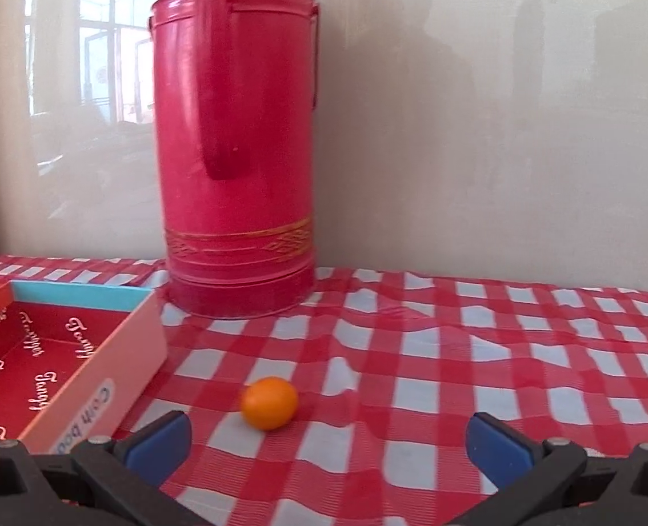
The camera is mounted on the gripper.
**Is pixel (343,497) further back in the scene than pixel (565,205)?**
No.

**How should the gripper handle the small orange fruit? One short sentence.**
Close the jaws gently around its sides so it doesn't get squashed or roll away.

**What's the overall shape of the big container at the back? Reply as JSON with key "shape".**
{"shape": "cylinder"}

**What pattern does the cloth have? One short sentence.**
It has a red and white checked pattern.

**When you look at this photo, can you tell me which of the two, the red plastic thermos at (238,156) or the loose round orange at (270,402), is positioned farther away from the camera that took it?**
red plastic thermos

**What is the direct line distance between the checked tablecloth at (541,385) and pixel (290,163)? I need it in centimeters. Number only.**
26

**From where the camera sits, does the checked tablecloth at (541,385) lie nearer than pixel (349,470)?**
No.

